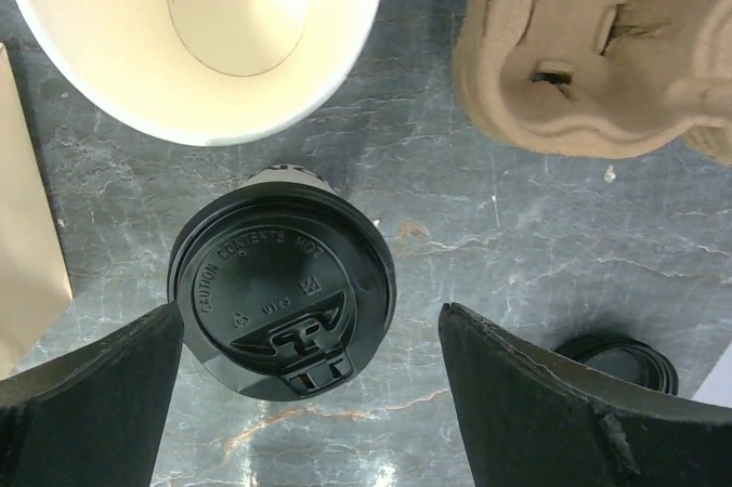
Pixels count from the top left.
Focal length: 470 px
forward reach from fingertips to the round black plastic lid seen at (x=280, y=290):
18 mm
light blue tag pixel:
Not found
